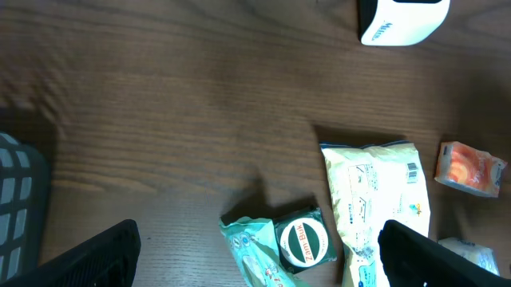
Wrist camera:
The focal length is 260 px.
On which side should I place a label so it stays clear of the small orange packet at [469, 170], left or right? left
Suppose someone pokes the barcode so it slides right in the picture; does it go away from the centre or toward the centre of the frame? away from the centre
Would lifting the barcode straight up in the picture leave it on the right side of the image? yes
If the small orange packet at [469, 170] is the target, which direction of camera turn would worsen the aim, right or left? left
